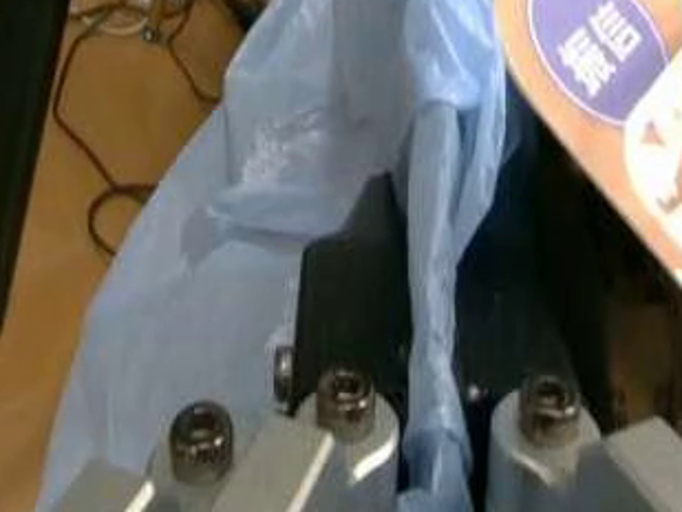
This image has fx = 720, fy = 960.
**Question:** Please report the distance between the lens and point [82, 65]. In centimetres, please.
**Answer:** ~119.3 centimetres

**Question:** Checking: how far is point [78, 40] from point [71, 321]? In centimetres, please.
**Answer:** ~41.5 centimetres

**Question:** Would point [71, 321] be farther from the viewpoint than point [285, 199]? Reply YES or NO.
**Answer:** YES

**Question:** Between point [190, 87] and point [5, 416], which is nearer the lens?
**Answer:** point [5, 416]

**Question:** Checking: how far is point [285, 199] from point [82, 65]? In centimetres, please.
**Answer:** ~116.5 centimetres

